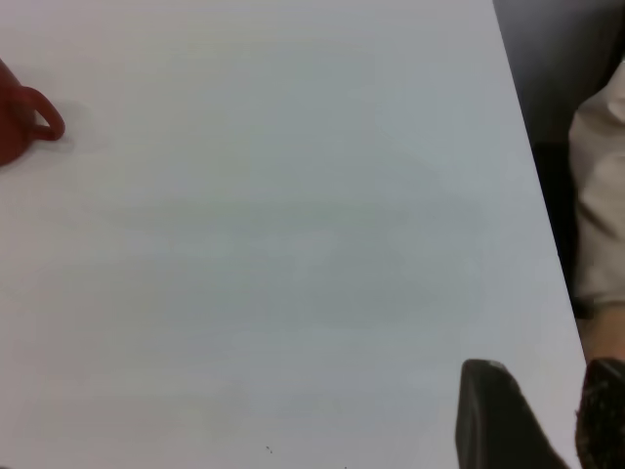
Say which is nearer to the lens: the surface at column 93, row 446 or the surface at column 459, row 94.
Answer:
the surface at column 93, row 446
How far away does the dark floor at column 546, row 60 sit from the point where this was shot?
Answer:
898 millimetres
Which object has the greater depth, the surface at column 361, row 429 or the surface at column 436, row 68?
Answer:
the surface at column 436, row 68
